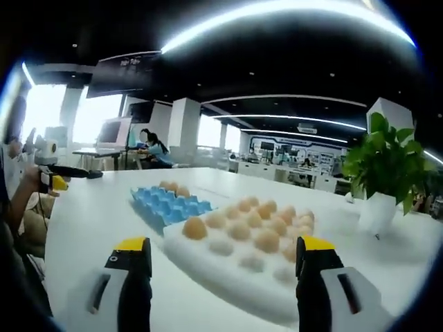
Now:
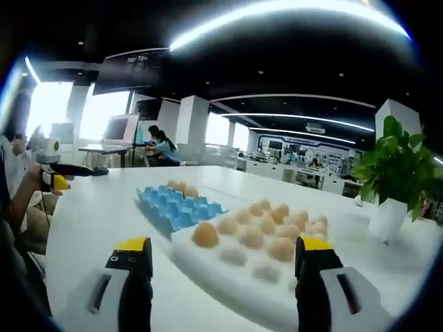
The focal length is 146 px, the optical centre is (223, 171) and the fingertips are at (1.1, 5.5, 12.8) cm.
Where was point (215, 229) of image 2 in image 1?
[204, 223]
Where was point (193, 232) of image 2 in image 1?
[183, 225]
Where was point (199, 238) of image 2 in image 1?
[188, 231]
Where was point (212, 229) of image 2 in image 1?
[200, 223]
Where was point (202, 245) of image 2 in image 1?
[192, 237]
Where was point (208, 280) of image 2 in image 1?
[198, 271]
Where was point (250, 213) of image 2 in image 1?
[239, 209]
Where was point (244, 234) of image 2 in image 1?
[232, 227]
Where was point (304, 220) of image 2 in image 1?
[291, 215]
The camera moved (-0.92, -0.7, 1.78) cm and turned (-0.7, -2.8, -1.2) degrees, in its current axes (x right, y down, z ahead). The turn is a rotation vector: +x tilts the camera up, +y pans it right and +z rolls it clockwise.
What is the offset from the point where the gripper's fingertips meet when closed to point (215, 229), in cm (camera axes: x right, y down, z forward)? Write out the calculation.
Match in image 1: (204, 223)
Lens distortion: small
Corrected for the turn = (204, 223) rotated by (0.7, 2.8, 1.2) degrees = (210, 220)
Parallax in y = 220 − 229 = -9 px, too small to triangulate
Estimated depth ≈ 20.6 cm
Right of the camera ≈ -1.2 cm
Down from the camera ≈ 8.7 cm
From the fingertips = (right, down, depth) − fingertips = (-1.2, 8.7, 20.6) − (1.1, 5.5, 12.8) = (-2.3, 3.2, 7.8) cm
If I closed now, would that point be between the fingertips? no
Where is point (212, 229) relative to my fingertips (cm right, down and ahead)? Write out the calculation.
Match in image 1: (200, 223)
Lens distortion: small
Corrected for the turn = (200, 223) rotated by (0.7, 2.8, 1.2) degrees = (206, 220)
Parallax in y = 220 − 229 = -9 px, too small to triangulate
Estimated depth ≈ 20.1 cm
Right of the camera ≈ -1.7 cm
Down from the camera ≈ 8.6 cm
From the fingertips = (right, down, depth) − fingertips = (-1.7, 8.6, 20.1) − (1.1, 5.5, 12.8) = (-2.8, 3.1, 7.3) cm
If I closed now, would that point be between the fingertips? no
